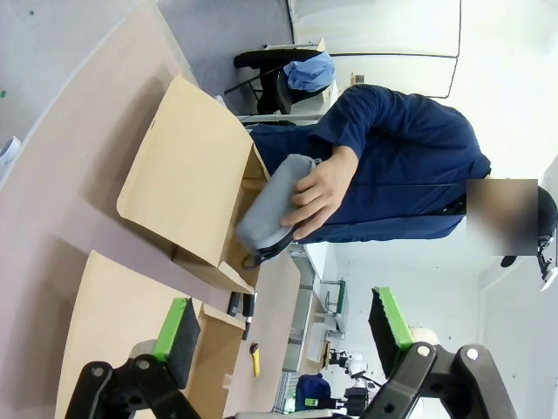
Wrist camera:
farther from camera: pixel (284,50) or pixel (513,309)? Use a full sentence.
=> As for pixel (284,50) and pixel (513,309), the farther away is pixel (513,309).
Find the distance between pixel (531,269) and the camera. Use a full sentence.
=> From the lens, pixel (531,269) is about 2.82 metres away.
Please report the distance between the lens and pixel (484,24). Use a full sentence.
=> Pixel (484,24) appears at a camera distance of 2.35 metres.
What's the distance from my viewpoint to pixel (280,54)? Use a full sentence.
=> Relative to the camera, pixel (280,54) sits at a depth of 2.04 metres.
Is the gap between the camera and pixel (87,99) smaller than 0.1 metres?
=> no
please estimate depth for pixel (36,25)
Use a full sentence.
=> The range from the camera to pixel (36,25) is 0.65 metres.
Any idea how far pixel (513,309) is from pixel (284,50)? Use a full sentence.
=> A straight line from pixel (513,309) to pixel (284,50) would be 3.69 metres long.
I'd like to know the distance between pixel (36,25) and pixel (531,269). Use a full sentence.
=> The 3D distance between pixel (36,25) and pixel (531,269) comes to 4.48 metres.
